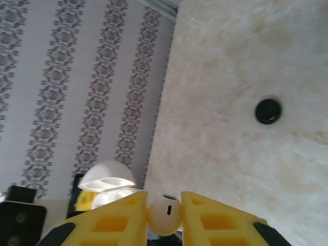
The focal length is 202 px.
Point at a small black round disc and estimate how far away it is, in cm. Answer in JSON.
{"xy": [267, 110], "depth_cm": 37.0}
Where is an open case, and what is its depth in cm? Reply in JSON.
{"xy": [105, 185], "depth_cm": 13.7}
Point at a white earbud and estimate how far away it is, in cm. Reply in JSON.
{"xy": [165, 217], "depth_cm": 8.8}
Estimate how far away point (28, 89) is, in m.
0.57
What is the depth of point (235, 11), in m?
0.50
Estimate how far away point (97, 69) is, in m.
0.67
